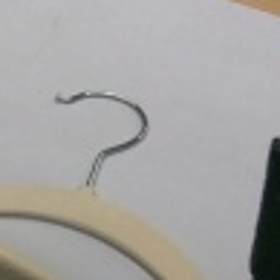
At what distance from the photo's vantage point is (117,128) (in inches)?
13.51

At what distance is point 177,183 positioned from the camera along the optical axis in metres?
0.319

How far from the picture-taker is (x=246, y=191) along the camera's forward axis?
1.053 ft

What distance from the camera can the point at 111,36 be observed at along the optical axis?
16.09 inches

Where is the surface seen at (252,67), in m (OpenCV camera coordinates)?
(0.062, -0.042, 0.399)

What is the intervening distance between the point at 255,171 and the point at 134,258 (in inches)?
3.33

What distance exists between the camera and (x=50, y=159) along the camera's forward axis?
31.8cm

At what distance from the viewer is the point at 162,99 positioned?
36.6cm

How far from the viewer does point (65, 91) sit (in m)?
0.362

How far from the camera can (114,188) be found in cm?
30.9

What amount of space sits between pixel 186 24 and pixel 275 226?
334 mm

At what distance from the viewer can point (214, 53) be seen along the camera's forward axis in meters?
0.405

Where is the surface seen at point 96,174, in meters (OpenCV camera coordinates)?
(-0.022, 0.017, 0.314)

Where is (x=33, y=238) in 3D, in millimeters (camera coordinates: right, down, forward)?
(-47, 44, 279)
